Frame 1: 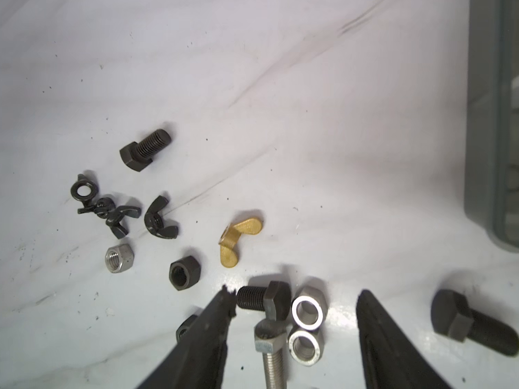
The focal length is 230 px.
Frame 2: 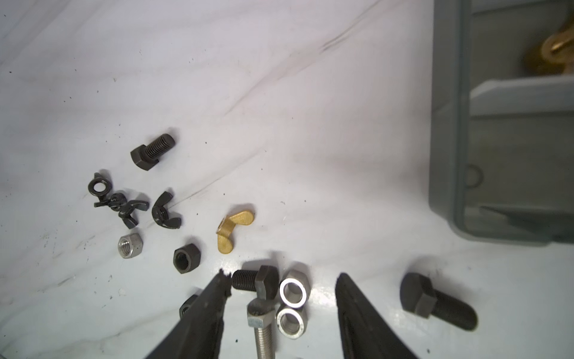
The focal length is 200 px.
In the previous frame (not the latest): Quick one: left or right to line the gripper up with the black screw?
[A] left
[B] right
[B] right
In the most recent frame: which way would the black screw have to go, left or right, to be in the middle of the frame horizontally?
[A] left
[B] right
[A] left
